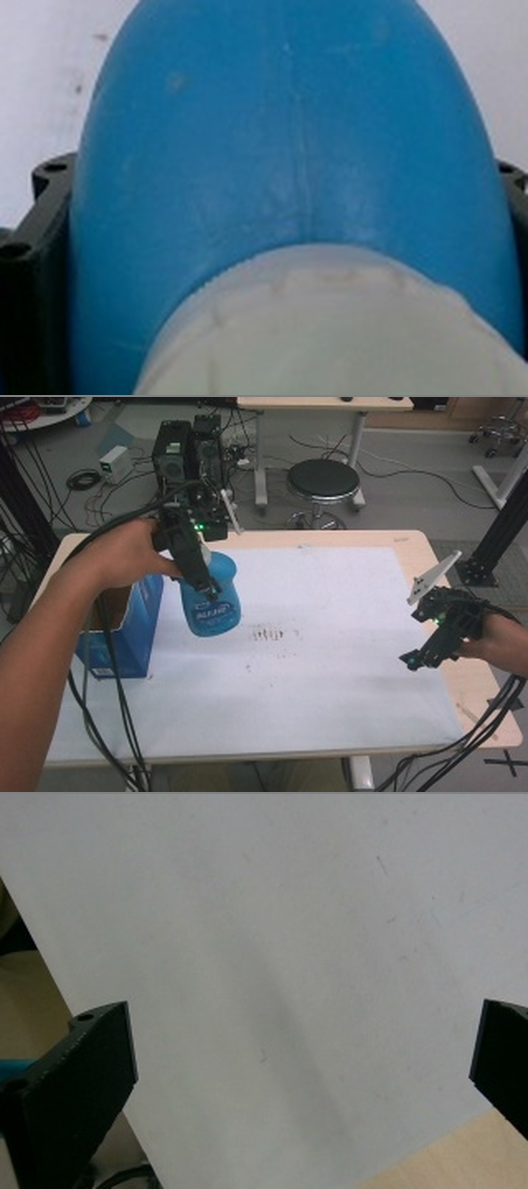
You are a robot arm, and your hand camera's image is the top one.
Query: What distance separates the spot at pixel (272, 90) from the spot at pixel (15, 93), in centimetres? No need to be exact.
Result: 30cm
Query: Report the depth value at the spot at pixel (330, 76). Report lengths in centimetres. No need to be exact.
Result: 8cm
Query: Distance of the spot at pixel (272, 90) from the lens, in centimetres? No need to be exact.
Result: 8cm
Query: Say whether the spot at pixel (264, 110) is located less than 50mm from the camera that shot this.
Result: no
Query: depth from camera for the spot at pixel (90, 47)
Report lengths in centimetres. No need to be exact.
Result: 34cm
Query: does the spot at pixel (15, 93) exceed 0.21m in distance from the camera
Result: yes
